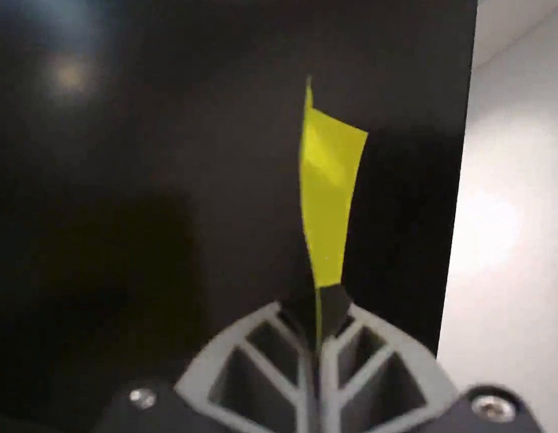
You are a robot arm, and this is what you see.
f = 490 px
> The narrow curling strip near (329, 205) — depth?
12.9 cm
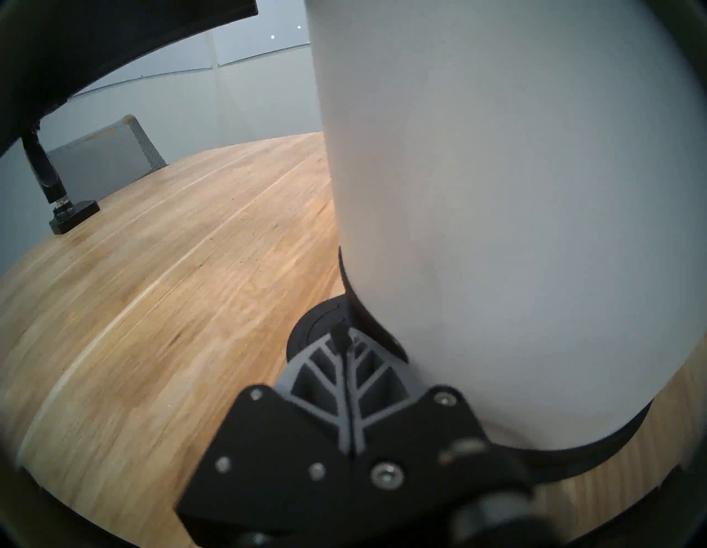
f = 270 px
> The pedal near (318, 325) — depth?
14.5 cm
